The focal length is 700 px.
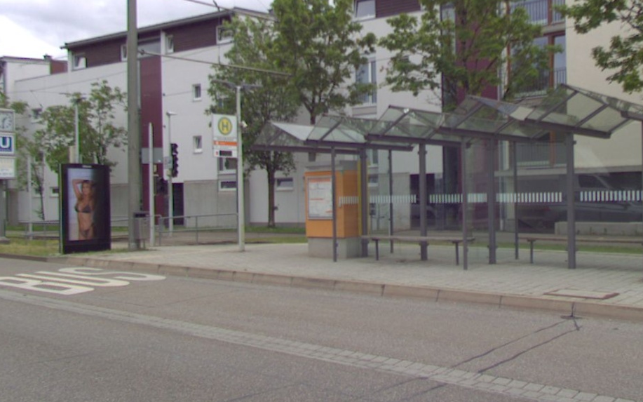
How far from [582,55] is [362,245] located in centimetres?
1548

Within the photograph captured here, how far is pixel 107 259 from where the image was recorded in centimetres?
1665

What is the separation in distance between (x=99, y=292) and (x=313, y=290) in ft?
12.8

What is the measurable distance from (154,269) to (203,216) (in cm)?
2293

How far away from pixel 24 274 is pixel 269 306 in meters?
8.11

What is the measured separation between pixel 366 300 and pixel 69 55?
126ft

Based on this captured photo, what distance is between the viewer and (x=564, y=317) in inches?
330

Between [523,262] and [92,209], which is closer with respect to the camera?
[523,262]

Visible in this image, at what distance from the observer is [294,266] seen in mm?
13669

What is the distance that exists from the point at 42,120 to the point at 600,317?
144 feet

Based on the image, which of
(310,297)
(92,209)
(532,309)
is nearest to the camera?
(532,309)

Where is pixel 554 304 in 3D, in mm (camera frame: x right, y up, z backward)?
(2904, -1245, -8582)

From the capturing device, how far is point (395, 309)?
937 centimetres

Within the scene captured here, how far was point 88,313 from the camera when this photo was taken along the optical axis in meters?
10.3

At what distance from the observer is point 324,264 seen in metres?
13.9

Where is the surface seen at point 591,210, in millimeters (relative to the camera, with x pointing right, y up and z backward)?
(9588, -349, -24415)

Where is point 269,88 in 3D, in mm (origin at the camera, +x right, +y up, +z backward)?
(-2333, 4988, -31970)

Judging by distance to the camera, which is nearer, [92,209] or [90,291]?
[90,291]

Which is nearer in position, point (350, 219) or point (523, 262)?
point (523, 262)

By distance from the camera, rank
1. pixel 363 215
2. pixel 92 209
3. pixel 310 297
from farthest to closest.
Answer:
pixel 92 209, pixel 363 215, pixel 310 297

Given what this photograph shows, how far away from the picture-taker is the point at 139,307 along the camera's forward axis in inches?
421

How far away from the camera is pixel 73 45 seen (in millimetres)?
43102

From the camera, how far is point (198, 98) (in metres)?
38.1
